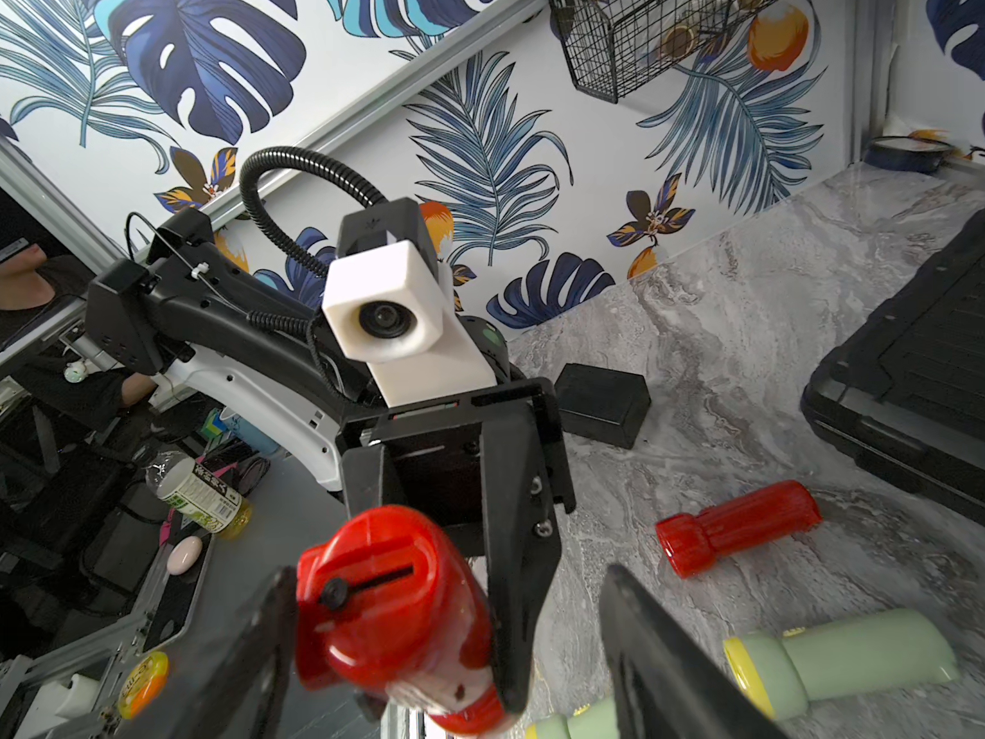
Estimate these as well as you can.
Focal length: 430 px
please estimate depth for the small black box at x=601, y=398
[inches] -> 19.9 inches
How far is the small black box at x=601, y=398 laterally from where the fingertips are? [inches] -> right by 6.8 inches
